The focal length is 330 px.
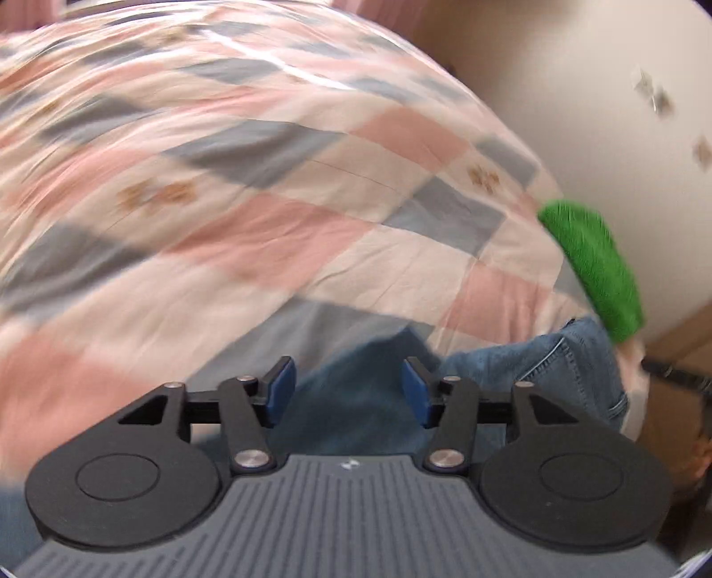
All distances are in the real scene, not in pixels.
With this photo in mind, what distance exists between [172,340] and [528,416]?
246 millimetres

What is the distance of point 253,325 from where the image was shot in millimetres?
268

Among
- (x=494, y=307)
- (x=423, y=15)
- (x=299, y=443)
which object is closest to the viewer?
(x=299, y=443)

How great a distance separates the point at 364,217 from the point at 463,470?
33.8 cm

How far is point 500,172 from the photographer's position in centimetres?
53.1

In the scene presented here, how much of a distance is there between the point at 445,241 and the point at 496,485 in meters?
0.372

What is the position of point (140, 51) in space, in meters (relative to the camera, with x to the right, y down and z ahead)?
(-0.425, -0.484, 0.451)

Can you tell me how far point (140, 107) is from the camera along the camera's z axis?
366 mm

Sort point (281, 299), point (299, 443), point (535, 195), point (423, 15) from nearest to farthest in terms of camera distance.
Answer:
1. point (299, 443)
2. point (281, 299)
3. point (535, 195)
4. point (423, 15)

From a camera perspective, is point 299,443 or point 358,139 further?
point 358,139

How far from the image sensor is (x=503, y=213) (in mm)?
476

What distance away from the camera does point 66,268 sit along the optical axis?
0.752ft

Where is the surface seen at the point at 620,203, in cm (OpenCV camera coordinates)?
(127.6, -39.7, 113.6)

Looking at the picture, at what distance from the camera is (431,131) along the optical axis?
479mm

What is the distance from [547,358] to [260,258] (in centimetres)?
30.5

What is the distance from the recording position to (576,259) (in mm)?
483

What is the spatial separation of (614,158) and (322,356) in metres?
1.646

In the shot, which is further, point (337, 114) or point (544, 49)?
point (544, 49)

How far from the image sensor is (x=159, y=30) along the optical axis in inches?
19.78

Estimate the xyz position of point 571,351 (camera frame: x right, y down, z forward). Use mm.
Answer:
(248, 70, 306)

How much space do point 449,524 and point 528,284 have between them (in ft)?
1.437

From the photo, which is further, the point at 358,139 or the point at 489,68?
the point at 489,68

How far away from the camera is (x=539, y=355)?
29.3 cm
